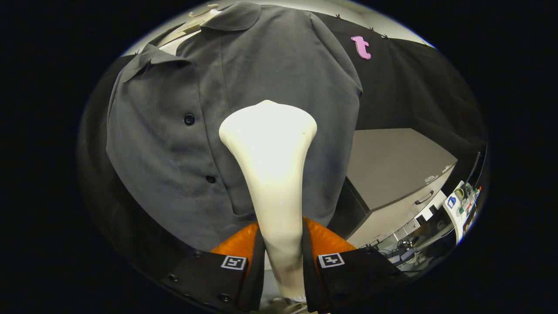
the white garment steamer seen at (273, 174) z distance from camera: 11.2 cm.
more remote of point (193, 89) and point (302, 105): Point (302, 105).
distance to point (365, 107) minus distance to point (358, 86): 76.0 cm.
